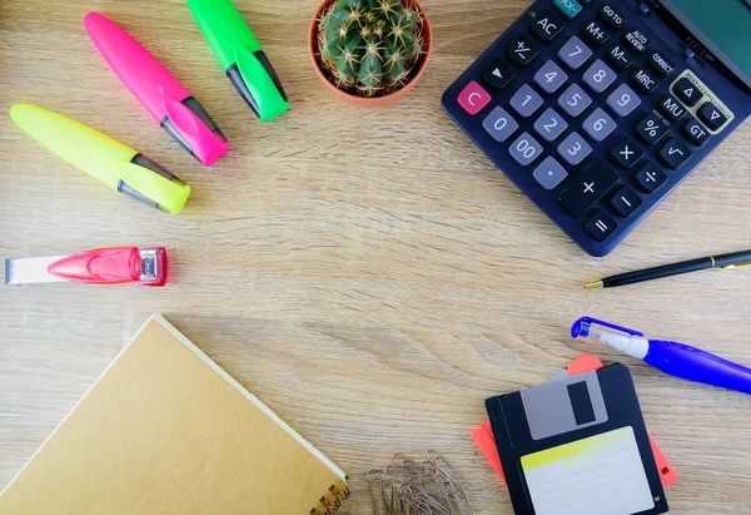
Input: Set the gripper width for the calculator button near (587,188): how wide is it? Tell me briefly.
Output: Close to 0.8 inches.
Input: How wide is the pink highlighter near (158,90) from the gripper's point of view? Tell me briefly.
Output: Something like 1.0 inches.
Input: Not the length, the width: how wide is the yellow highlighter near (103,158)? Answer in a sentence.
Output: That'd be about 1.0 inches.
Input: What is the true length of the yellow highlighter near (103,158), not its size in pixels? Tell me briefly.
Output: around 4.8 inches
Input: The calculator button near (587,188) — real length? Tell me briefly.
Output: Around 1.5 inches long.
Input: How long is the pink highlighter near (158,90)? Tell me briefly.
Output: 4.7 inches or so.
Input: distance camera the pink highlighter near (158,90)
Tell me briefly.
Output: 24.3 inches.
